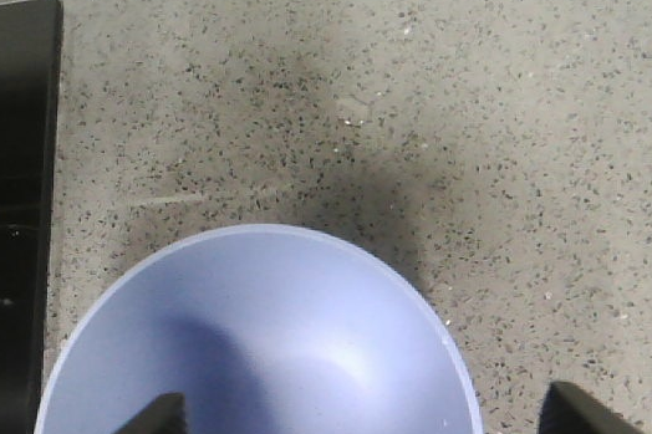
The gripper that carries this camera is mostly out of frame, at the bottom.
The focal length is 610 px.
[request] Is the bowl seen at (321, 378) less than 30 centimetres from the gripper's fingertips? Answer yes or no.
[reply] yes
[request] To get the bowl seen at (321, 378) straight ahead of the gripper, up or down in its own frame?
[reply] down
